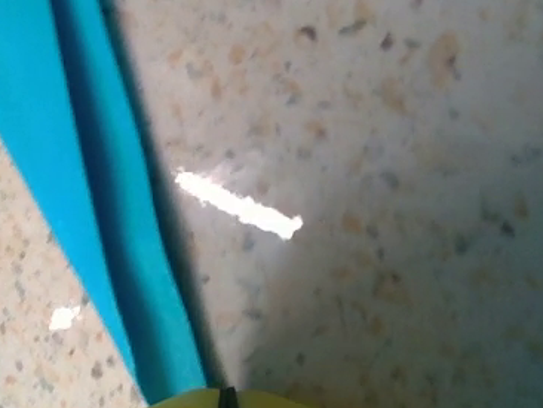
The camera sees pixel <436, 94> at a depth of 6.7 centimetres.
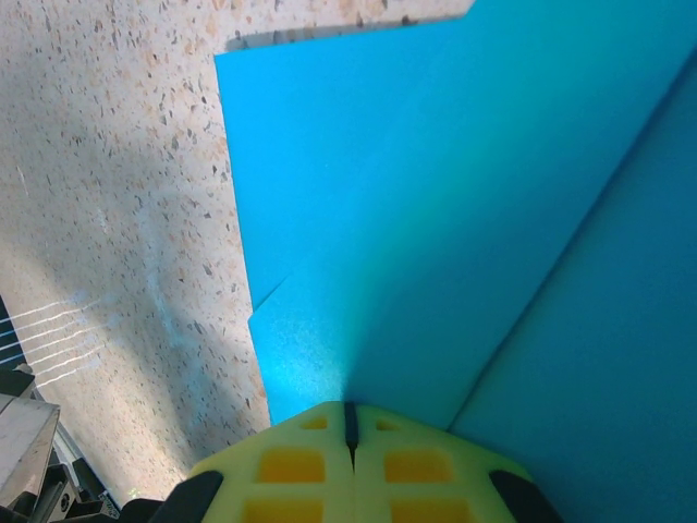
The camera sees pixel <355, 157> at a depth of 7.3 centimetres.
